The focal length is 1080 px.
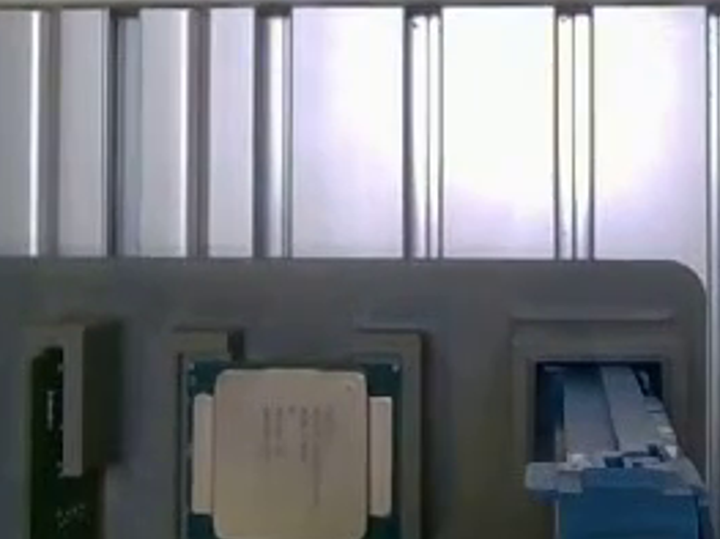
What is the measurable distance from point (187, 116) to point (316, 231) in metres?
0.045

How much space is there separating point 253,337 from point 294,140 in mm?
52

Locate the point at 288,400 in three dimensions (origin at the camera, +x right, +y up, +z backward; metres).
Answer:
(-0.016, -0.031, -0.268)

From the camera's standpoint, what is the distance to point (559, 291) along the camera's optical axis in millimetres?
268

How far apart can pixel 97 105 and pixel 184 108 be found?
0.023 meters

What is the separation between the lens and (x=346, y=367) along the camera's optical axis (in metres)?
0.267

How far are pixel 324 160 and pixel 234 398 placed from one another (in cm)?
6.4

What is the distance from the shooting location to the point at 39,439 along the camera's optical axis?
26.8 centimetres

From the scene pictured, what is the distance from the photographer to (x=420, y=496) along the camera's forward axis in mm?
273

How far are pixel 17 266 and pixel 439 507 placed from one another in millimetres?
123

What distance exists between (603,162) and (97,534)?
0.158 metres

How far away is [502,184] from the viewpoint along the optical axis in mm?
277

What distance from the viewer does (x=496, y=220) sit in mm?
278

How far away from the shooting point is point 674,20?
0.268 metres

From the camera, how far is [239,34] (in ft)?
0.943

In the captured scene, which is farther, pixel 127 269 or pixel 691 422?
pixel 127 269

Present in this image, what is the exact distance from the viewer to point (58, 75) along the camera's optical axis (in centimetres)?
29.7

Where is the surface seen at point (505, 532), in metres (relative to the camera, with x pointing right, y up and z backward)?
(0.037, -0.065, -0.274)

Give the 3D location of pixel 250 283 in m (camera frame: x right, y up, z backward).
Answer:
(-0.027, -0.003, -0.282)

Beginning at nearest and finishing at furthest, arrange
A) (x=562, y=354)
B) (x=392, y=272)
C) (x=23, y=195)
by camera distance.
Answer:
(x=562, y=354) < (x=392, y=272) < (x=23, y=195)

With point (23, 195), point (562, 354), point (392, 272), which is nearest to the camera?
point (562, 354)

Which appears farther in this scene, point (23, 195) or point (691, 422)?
point (23, 195)

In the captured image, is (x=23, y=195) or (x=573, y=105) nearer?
(x=573, y=105)
